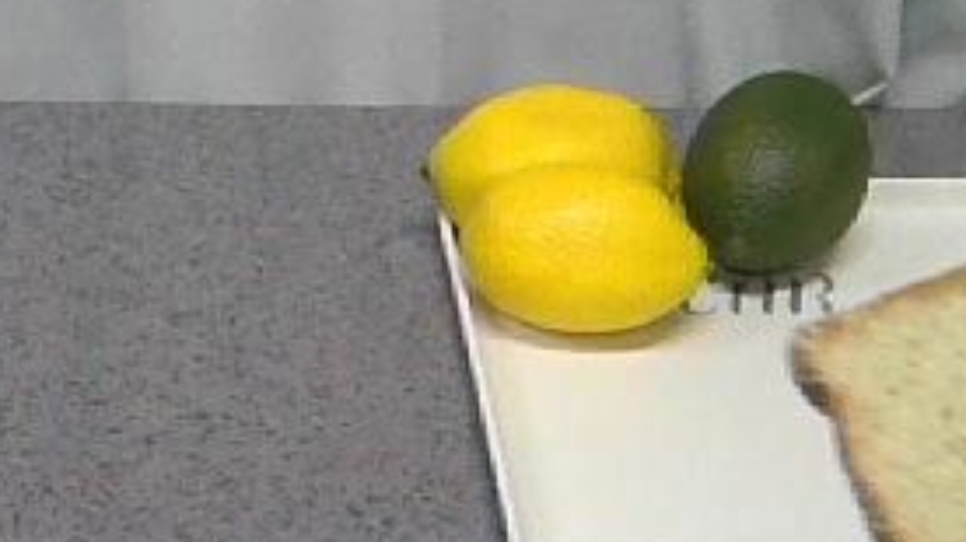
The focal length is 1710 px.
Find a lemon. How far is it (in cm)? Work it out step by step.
Location: (575, 246)
Edge pixels: (463, 248), (701, 248)
Span in pixels = 701 − 463 = 238 px
Physical span ≈ 8.0 cm
Distance = focal length × physical span / span in pixels = 1710 × 8.0 / 238 = 57.5 cm
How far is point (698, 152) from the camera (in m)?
0.63
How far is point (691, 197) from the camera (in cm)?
62.2
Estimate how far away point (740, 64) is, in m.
0.77
